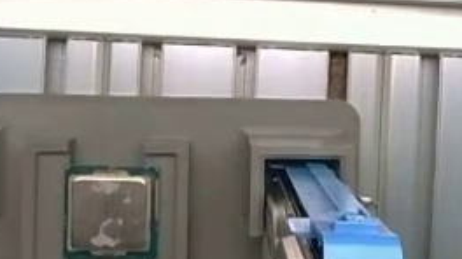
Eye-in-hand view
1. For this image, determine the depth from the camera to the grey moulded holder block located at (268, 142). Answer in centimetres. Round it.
26 centimetres from the camera.
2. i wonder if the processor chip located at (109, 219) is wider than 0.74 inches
yes
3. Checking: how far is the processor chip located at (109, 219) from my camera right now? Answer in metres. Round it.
Somewhere near 0.27 metres.
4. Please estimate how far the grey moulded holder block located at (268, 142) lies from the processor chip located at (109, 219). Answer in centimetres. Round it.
Just about 7 centimetres.
